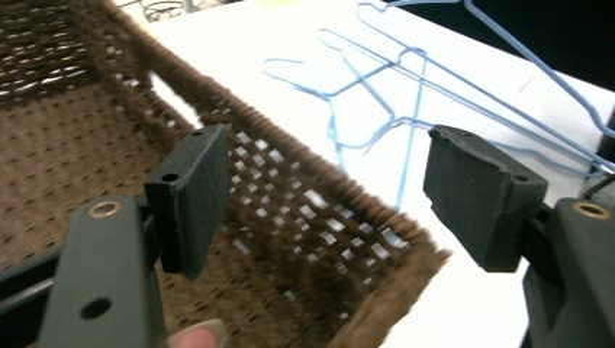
Query: does point (438, 173) sit closer to the lens than point (124, 108) does
1: Yes 2: No
Result: 1
Query: does point (48, 164) sit closer to the lens than point (171, 205) does
1: No 2: Yes
Result: 1
Query: does point (22, 168) sit closer to the lens than point (245, 97) does
1: No 2: Yes
Result: 2
